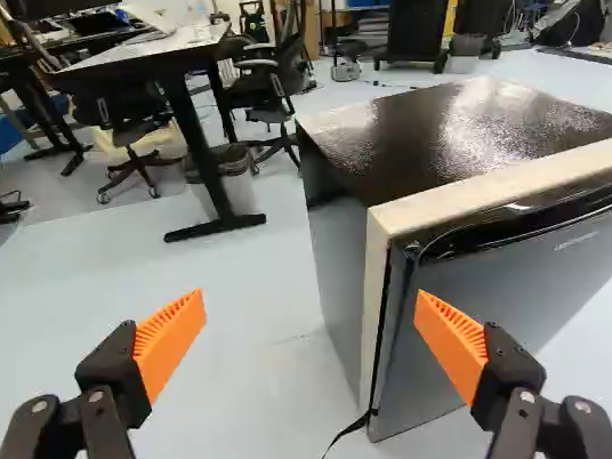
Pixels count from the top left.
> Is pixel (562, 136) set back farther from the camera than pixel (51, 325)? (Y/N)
N
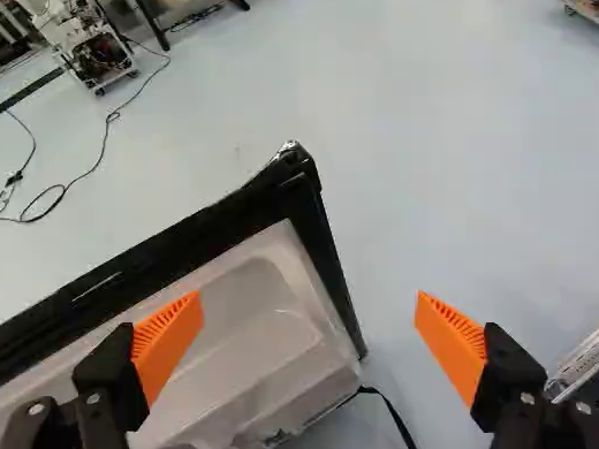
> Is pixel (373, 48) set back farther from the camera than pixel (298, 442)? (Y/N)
Y
